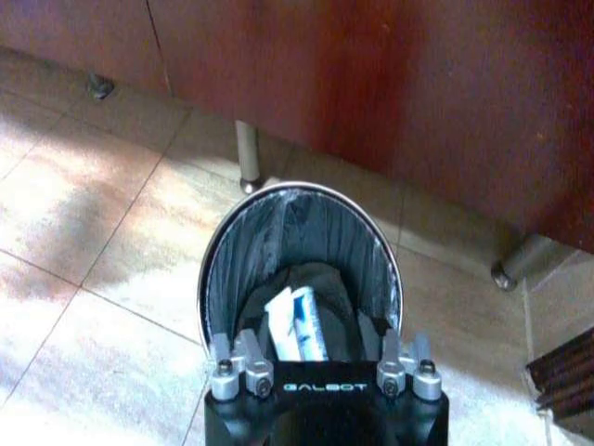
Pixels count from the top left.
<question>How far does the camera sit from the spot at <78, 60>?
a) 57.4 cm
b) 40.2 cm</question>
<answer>a) 57.4 cm</answer>
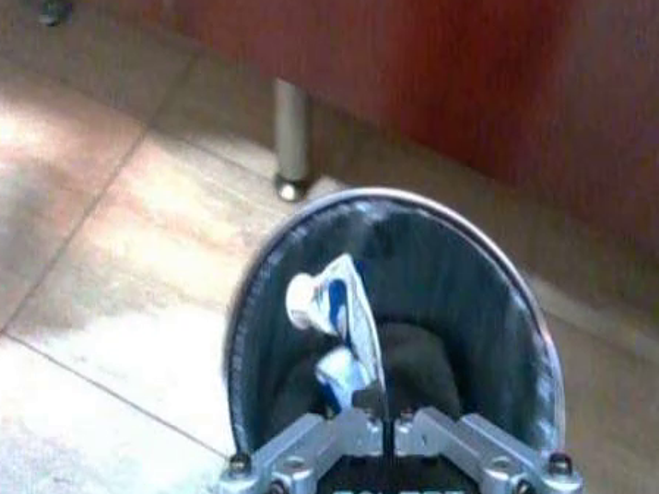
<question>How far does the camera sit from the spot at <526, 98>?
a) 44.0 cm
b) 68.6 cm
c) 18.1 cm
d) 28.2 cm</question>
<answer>a) 44.0 cm</answer>
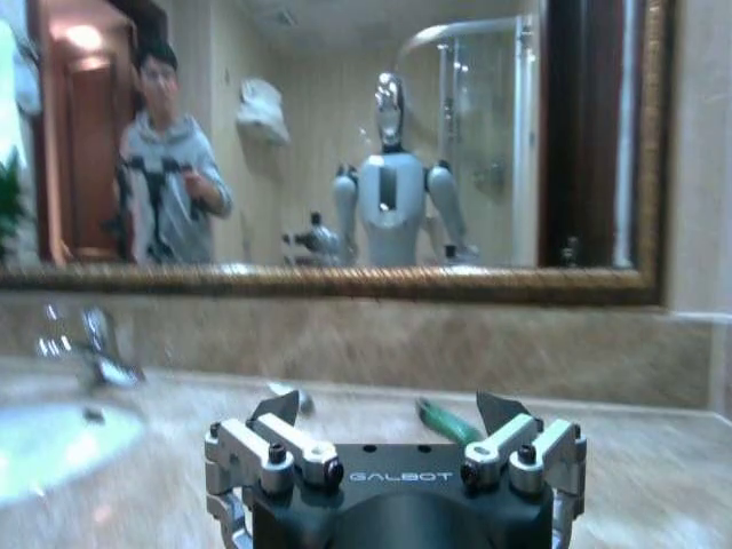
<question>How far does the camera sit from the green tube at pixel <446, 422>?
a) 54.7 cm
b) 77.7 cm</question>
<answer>a) 54.7 cm</answer>
